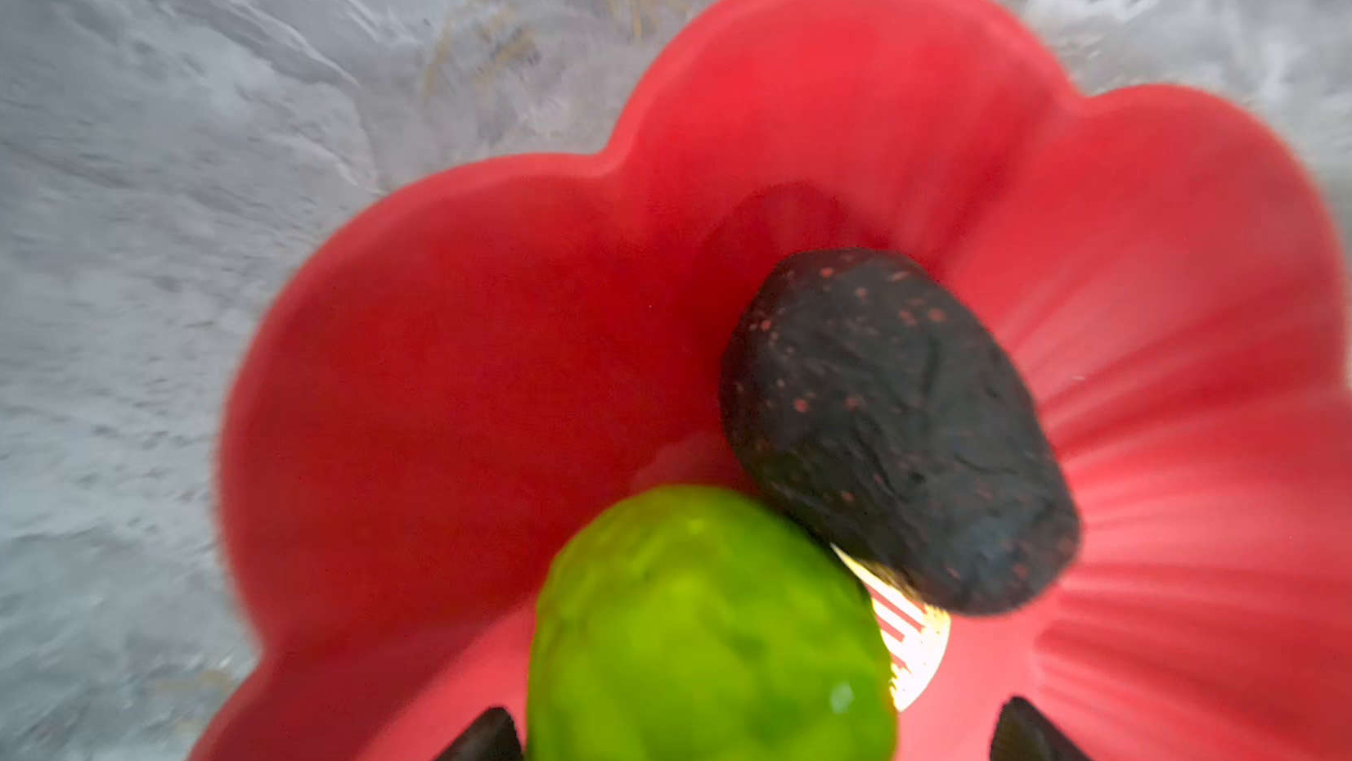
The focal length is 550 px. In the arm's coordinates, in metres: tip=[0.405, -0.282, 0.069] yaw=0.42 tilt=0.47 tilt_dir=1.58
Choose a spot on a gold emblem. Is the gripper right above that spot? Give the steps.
Gold emblem: at (914, 627)
Where the gripper would land: (749, 738)
Offset right in the picture ≈ 0.058 m
Offset up in the picture ≈ -0.006 m, ignoring height (the point only appears above the landing spot because of the viewpoint)
Picture right, in the arm's axes = (cos(yaw), sin(yaw)) = (cos(0.42), sin(0.42)) = (0.913, 0.408)
Picture up, in the arm's axes = (-sin(yaw), cos(yaw)) = (-0.408, 0.913)
Move = offset right × picture right + offset up × picture up = 0.058 × (0.913, 0.408) + (-0.006) × (-0.408, 0.913) = (0.055, 0.018) m
Goal = tip + move = (0.405, -0.282) + (0.055, 0.018) = (0.460, -0.264) m
Length of the move = √(0.055² + 0.018²) = 0.058 m
Lined up (within 0.02 m)? 0.058 ≥ 0.02, so no
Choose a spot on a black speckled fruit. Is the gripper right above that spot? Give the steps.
Black speckled fruit: at (877, 402)
Where the gripper would land: (749, 738)
Offset right in the picture ≈ 0.021 m
Offset up in the picture ≈ 0.053 m
Picture right, in the arm's axes = (cos(yaw), sin(yaw)) = (cos(0.42), sin(0.42)) = (0.913, 0.408)
Picture up, in the arm's axes = (-sin(yaw), cos(yaw)) = (-0.408, 0.913)
Move = offset right × picture right + offset up × picture up = 0.021 × (0.913, 0.408) + 0.053 × (-0.408, 0.913) = (-0.002, 0.057) m
Goal = tip + move = (0.405, -0.282) + (-0.002, 0.057) = (0.403, -0.225) m
Length of the move = √((-0.002)² + 0.057²) = 0.057 m
Lined up (within 0.02 m)? 0.057 ≥ 0.02, so no
